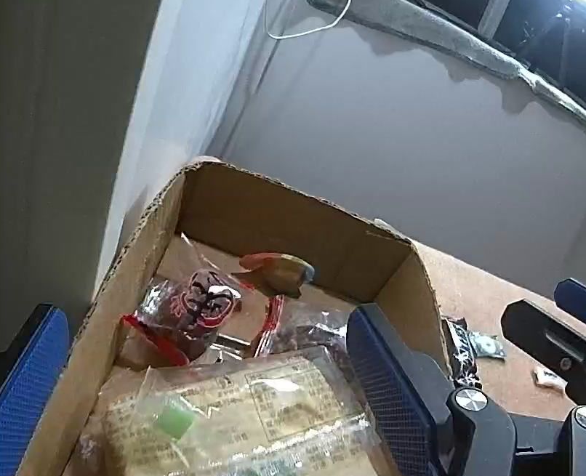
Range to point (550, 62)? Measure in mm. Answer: Approximately 754 mm
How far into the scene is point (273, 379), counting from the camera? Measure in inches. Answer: Approximately 7.3 in
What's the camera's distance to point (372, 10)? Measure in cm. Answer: Approximately 67.4 cm
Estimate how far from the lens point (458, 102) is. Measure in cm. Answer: Approximately 75.9 cm
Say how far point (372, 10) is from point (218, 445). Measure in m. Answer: Approximately 0.708 m
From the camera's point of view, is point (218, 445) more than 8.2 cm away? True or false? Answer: True
